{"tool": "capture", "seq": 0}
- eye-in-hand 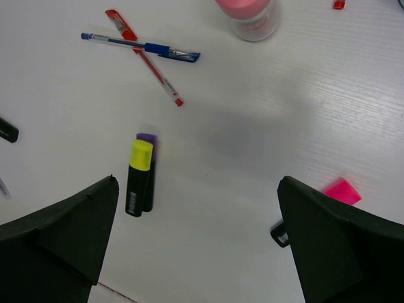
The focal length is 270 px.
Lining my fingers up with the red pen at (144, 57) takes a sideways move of 66 mm left.
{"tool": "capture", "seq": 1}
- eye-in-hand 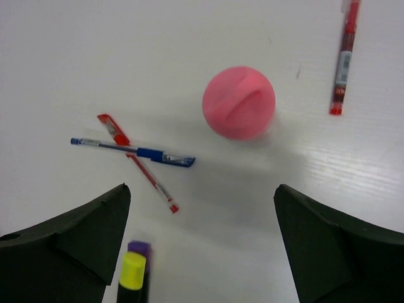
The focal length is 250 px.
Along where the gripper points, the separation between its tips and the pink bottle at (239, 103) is 25 mm.
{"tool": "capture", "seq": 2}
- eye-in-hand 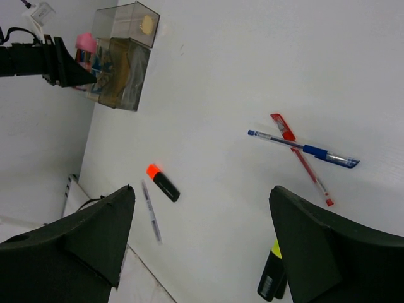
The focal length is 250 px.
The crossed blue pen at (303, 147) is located 222 mm from the end effector's fingertips.
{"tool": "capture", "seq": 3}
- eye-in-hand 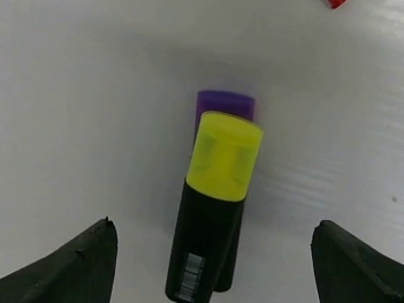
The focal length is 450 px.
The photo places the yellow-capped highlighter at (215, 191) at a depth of 191 mm.
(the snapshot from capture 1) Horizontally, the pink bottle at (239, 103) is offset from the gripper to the right.
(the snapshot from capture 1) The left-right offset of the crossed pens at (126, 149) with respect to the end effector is 87 mm left.
